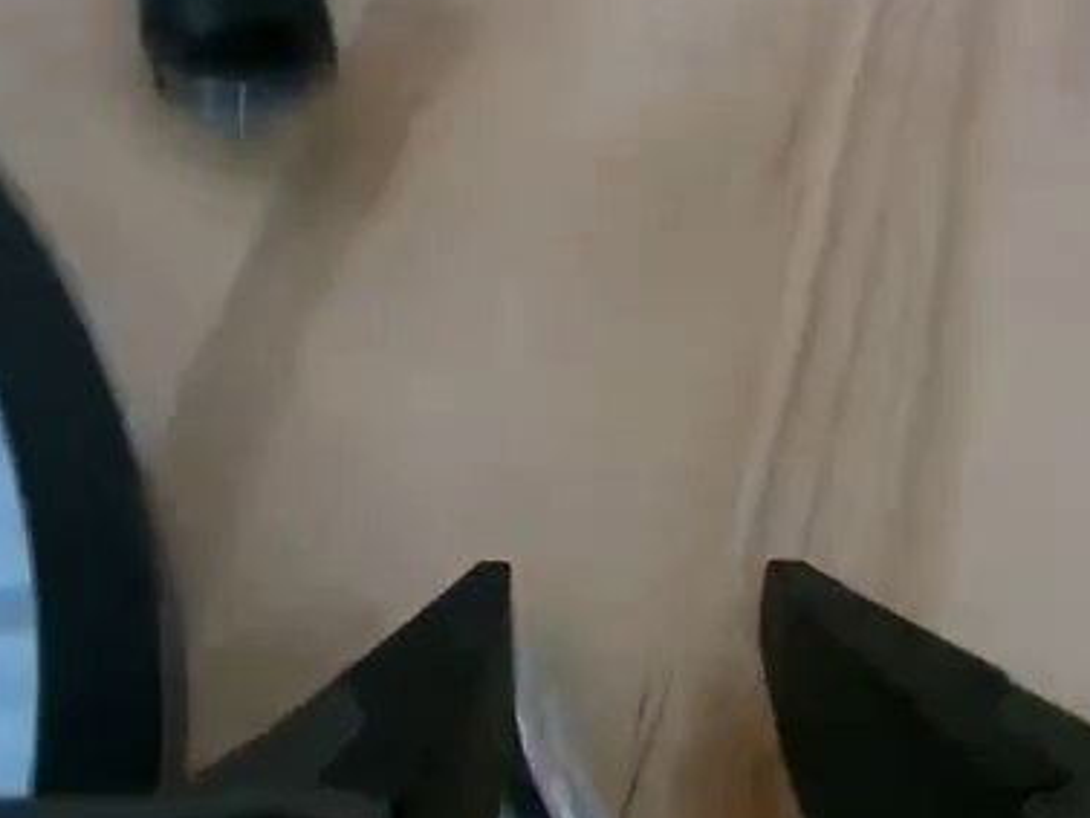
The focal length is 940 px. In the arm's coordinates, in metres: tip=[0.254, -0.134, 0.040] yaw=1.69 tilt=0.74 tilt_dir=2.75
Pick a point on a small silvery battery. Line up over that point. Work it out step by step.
Small silvery battery: pixel (568, 810)
Spot straight below the gripper: (516, 626)
Offset right in the picture ≈ 0.009 m
Offset up in the picture ≈ -0.027 m
Picture right, in the arm's axes = (cos(yaw), sin(yaw)) = (cos(1.69), sin(1.69)) = (-0.119, 0.993)
Picture up, in the arm's axes = (-sin(yaw), cos(yaw)) = (-0.993, -0.119)
Move = offset right × picture right + offset up × picture up = 0.009 × (-0.119, 0.993) + (-0.027) × (-0.993, -0.119) = (0.026, 0.012) m
New position = tip + move = (0.254, -0.134) + (0.026, 0.012) = (0.280, -0.122) m
Distance to move = √(0.026² + 0.012²) = 0.029 m
Lined up to begin with (within 0.02 m)? 0.029 ≥ 0.02, so no
